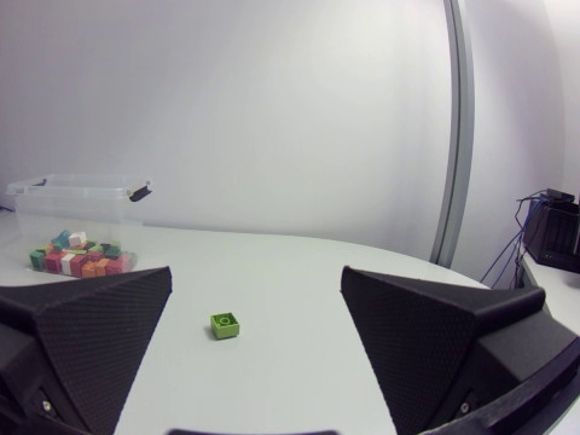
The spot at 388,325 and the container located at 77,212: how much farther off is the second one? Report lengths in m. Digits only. 0.283
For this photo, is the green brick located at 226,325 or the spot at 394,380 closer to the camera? spot at 394,380
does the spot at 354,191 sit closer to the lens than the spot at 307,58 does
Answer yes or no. no
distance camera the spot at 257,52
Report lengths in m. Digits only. 0.689
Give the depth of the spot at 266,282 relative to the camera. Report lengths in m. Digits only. 0.523
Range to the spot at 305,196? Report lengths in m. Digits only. 0.823
